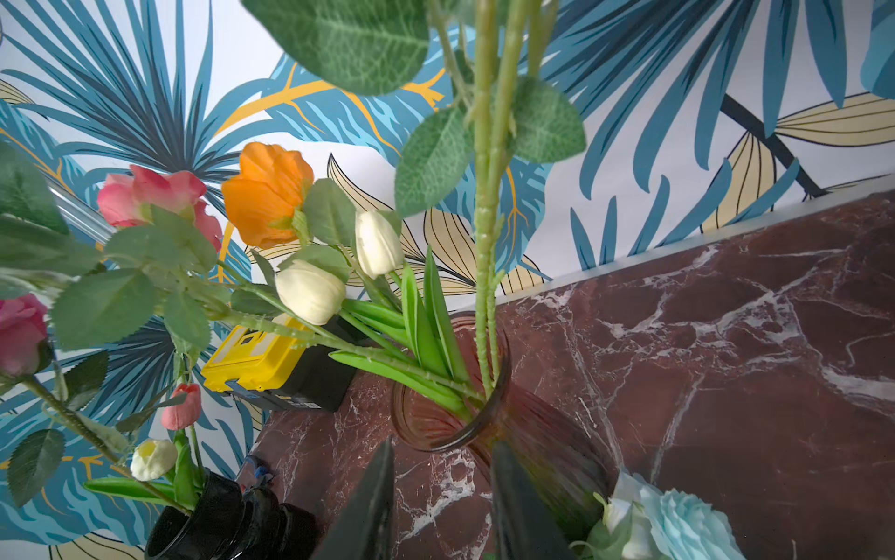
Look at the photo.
Please state the horizontal and vertical adjustment that aligns the gripper's axis with the pale rose located at (126, 199).
Left by 0.244m, up by 0.028m
Current distance from fingertips to the white bloom located at (312, 290)?
Approximately 0.150m
How deep is the pale rose located at (126, 199) relative to the fingertips, in the gripper's pointing direction?
Approximately 0.176m
